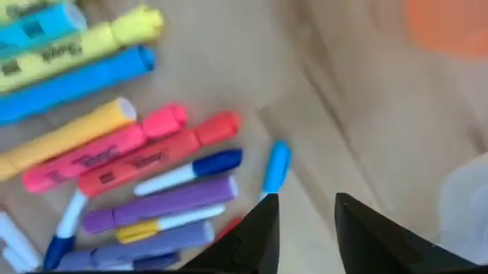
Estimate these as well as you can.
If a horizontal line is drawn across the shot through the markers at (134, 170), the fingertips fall below it.
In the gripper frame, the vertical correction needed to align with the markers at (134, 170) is 2 cm down.
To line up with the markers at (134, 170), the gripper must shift left.
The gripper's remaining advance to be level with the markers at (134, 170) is 9 cm.
